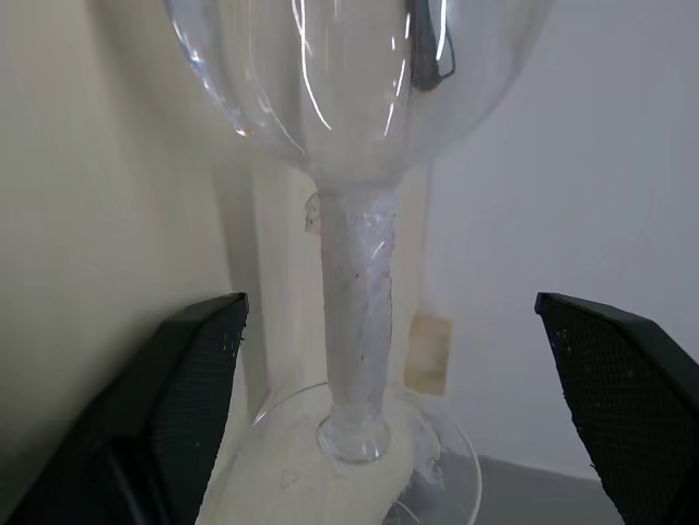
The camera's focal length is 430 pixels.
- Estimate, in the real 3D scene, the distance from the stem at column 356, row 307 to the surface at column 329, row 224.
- 0.8 in
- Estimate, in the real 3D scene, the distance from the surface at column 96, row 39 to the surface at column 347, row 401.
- 3.7 in
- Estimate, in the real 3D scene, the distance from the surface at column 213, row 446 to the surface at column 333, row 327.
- 1.5 in
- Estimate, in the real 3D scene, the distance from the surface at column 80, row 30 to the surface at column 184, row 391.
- 2.4 in
